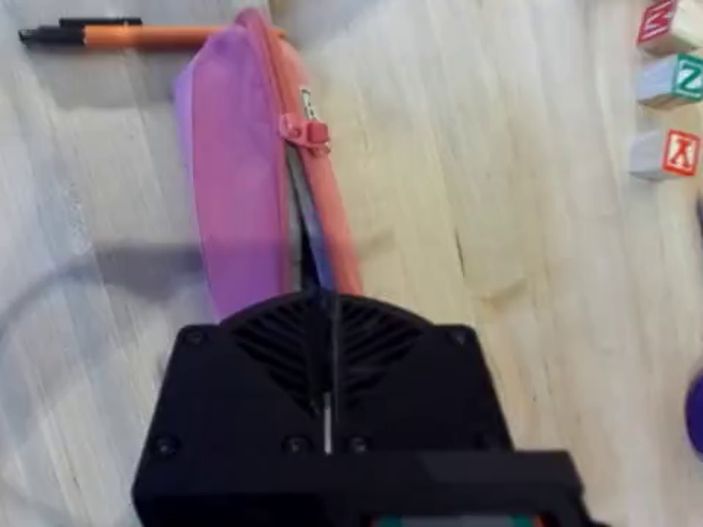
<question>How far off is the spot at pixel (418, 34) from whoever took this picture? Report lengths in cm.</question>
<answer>From the viewpoint of this photo, the spot at pixel (418, 34) is 35.7 centimeters away.</answer>
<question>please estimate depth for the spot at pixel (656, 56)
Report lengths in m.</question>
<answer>The z-distance from the camera to the spot at pixel (656, 56) is 0.414 meters.</answer>
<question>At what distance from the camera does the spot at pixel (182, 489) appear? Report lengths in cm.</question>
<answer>The camera is separated from the spot at pixel (182, 489) by 10.9 centimeters.</answer>
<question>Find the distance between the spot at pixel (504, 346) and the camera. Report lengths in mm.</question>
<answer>The distance from the camera to the spot at pixel (504, 346) is 390 millimeters.</answer>
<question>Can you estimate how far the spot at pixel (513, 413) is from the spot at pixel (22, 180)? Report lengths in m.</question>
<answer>The Euclidean distance from the spot at pixel (22, 180) to the spot at pixel (513, 413) measures 0.354 meters.</answer>
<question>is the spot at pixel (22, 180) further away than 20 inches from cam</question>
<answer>No.</answer>
